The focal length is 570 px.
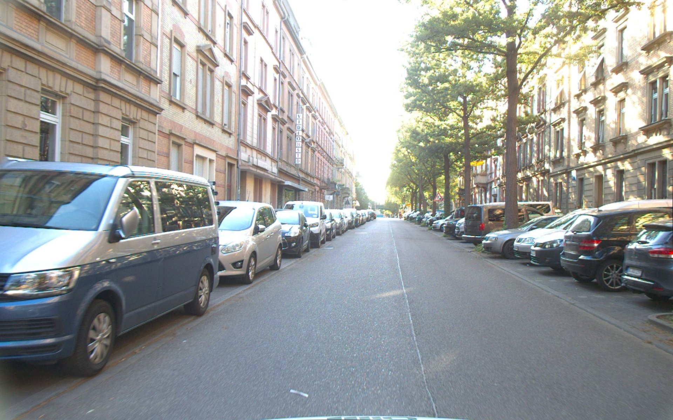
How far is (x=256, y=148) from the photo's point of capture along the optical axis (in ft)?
112

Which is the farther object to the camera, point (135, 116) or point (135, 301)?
point (135, 116)

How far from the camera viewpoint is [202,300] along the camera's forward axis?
8.06 meters

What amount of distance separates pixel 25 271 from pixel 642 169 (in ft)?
89.1

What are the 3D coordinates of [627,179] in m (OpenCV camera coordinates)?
(14.15, -1.31, 28.07)

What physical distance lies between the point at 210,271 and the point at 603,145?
28.2 metres

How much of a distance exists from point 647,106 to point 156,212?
25478 mm

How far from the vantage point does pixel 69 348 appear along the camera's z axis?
475 centimetres

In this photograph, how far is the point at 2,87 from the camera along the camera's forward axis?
12.0m

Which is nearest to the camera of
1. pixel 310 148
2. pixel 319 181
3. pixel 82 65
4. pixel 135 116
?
pixel 82 65

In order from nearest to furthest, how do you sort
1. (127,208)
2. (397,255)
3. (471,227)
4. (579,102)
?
(127,208) → (397,255) → (471,227) → (579,102)

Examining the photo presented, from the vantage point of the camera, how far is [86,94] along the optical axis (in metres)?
15.1

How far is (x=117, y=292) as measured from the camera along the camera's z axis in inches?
213

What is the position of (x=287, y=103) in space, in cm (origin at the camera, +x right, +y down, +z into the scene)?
(-436, -798, 4568)

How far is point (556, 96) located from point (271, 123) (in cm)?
2013

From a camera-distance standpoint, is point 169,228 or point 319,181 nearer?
point 169,228

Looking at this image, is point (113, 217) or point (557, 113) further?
point (557, 113)

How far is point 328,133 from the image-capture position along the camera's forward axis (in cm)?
7507

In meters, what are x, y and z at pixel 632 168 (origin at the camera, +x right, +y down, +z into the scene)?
(14.10, -1.78, 27.50)

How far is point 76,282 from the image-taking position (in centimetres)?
480

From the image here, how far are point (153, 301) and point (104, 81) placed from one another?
11.2 m

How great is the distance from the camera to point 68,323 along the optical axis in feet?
15.5

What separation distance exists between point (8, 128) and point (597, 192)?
29.9m
